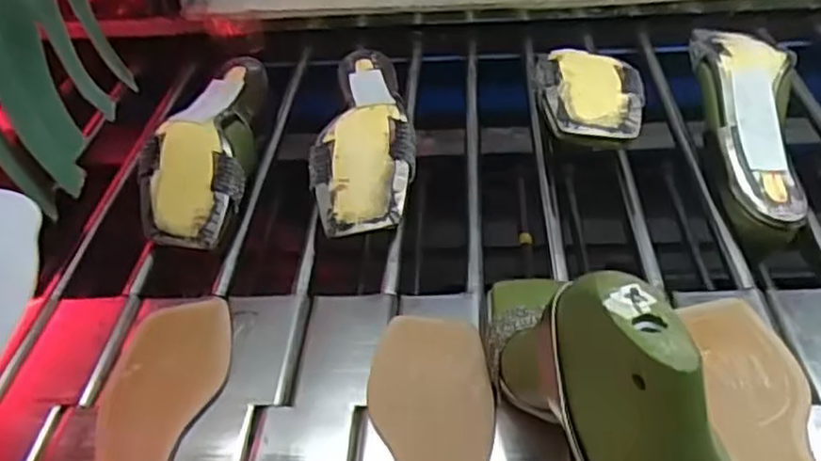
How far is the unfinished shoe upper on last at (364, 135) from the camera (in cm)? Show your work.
Edges: (362, 49), (362, 233)
Physical size: about 16.0 cm
Size in the image = 233 - 49 = 184 px
Focal length: about 720 px
Depth = focal length * physical size / size in the image = 720 * 16.0 / 184 = 62.6 cm
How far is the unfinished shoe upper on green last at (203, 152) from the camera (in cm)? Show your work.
Edges: (240, 56), (170, 246)
Physical size: about 17.6 cm
Size in the image = sqrt((240 - 170)^2 + (246 - 56)^2) = 202 px
Depth = focal length * physical size / size in the image = 720 * 17.6 / 202 = 62.7 cm
